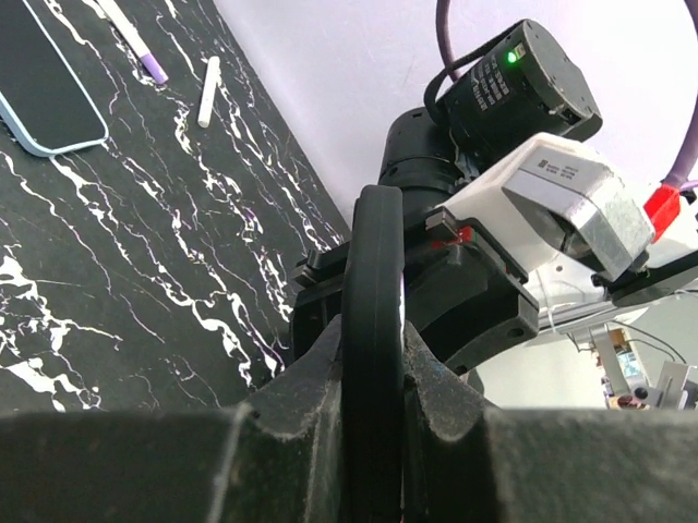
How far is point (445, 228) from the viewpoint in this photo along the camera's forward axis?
0.19 meters

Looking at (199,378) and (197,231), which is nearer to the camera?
(199,378)

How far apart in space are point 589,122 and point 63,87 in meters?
0.40

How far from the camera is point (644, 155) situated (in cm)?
67.4

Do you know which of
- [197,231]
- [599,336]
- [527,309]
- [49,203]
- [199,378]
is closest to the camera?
[527,309]

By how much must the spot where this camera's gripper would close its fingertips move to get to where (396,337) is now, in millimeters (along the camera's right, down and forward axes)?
(1, -5, -63)

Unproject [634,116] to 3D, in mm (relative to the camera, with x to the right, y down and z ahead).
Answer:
(412, -210, 651)

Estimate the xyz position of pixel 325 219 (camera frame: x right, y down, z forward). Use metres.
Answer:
(-0.035, -0.065, 0.742)

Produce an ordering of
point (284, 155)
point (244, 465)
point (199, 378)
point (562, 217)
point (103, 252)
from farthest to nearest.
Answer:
point (284, 155), point (199, 378), point (103, 252), point (562, 217), point (244, 465)

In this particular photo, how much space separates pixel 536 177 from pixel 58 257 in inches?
13.18

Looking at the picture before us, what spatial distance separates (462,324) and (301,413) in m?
0.16

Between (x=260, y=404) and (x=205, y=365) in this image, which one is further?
(x=205, y=365)

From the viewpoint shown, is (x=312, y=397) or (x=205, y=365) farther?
(x=205, y=365)

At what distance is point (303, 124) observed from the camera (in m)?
0.77

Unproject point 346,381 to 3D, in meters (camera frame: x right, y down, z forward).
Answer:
(0.000, 0.022, 0.088)

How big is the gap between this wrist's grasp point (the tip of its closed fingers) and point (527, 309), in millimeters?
95

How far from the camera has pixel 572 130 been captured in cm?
22.8

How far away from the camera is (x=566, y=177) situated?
0.534 ft

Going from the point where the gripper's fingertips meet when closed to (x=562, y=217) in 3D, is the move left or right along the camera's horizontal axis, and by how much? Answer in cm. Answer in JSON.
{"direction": "right", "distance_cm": 6.5}

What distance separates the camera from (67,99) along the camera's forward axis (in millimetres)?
394

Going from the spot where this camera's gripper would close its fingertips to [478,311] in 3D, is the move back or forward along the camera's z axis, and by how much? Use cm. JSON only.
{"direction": "forward", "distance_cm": 6.4}

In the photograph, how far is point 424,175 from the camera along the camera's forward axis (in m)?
0.24

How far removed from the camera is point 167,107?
51.4 cm

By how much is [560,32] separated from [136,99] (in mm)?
541

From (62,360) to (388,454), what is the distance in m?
0.32

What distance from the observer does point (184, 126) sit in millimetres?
529

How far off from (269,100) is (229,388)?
0.45 m
